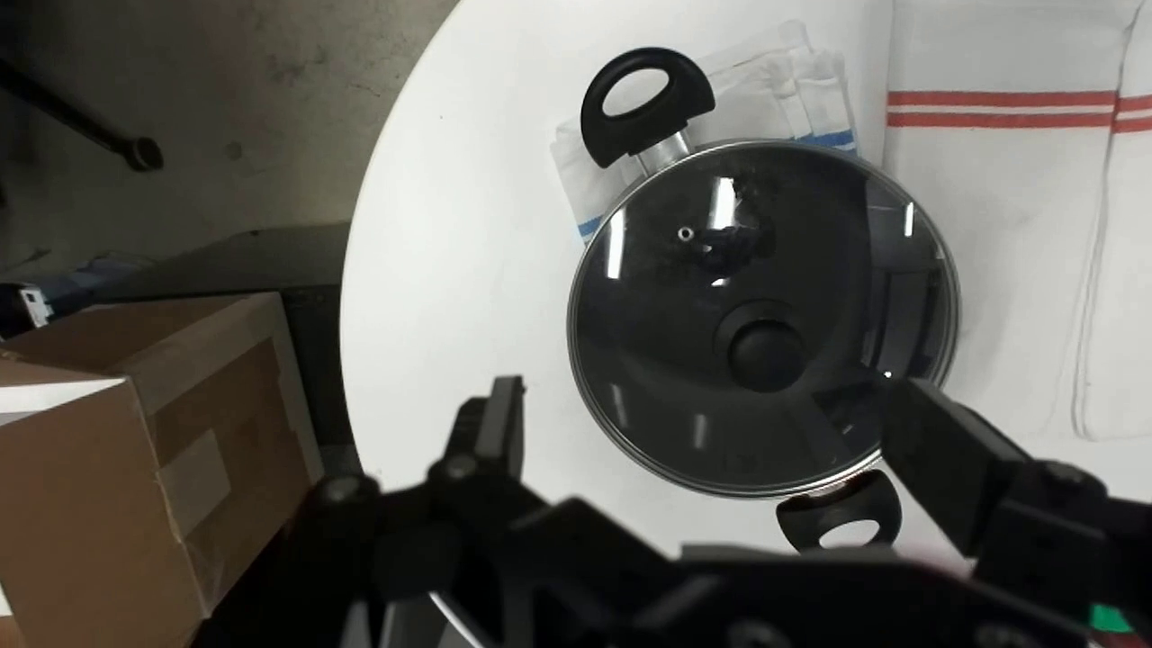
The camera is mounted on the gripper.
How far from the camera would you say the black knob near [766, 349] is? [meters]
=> 0.379 meters.
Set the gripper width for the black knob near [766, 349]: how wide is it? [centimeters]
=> 4.4 centimeters.
